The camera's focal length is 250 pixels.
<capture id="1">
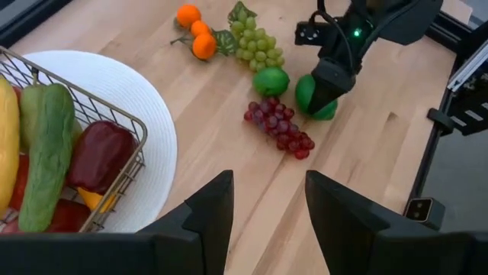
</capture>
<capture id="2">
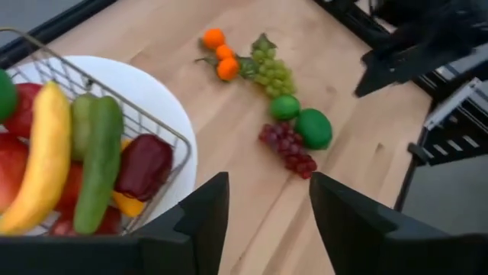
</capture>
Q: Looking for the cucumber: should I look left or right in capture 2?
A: left
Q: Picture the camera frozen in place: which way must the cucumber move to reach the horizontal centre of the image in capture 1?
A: right
